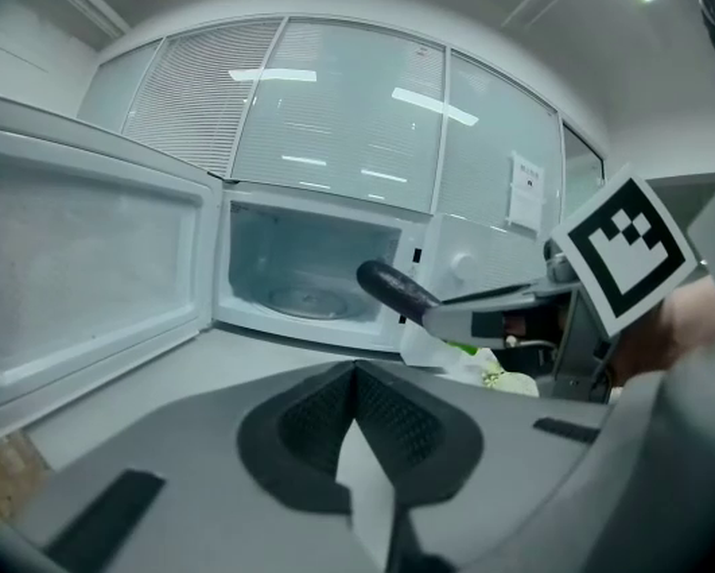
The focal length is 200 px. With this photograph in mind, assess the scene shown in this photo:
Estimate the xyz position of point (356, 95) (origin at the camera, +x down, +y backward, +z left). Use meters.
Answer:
(-1.011, -0.807, 0.001)

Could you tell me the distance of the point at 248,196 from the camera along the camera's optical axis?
271mm

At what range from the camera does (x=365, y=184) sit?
3.043ft

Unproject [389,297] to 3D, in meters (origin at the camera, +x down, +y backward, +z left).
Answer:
(0.011, -0.211, -0.034)

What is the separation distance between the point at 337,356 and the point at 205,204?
309mm

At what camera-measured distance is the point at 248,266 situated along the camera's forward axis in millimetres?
425

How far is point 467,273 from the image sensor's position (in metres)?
0.275

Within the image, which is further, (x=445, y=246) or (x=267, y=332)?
(x=267, y=332)

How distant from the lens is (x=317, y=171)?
88.9cm

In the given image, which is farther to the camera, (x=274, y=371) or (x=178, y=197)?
(x=274, y=371)

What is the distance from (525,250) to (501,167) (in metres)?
0.554

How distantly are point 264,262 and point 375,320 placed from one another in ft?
1.097

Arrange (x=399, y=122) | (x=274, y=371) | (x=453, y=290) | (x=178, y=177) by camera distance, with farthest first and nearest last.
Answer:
1. (x=399, y=122)
2. (x=453, y=290)
3. (x=274, y=371)
4. (x=178, y=177)

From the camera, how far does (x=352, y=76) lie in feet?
2.546

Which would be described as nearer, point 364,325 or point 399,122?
point 364,325

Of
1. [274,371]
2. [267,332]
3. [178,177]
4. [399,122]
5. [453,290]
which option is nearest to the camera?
[178,177]

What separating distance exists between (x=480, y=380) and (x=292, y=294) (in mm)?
409

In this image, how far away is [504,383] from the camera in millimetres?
263

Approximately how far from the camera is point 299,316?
1.118 feet

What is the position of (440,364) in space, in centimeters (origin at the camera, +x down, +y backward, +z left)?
(13.3, -32.2, -13.9)

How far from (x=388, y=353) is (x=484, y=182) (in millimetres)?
1169

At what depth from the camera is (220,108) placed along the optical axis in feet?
2.419

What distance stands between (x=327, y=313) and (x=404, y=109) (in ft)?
3.762
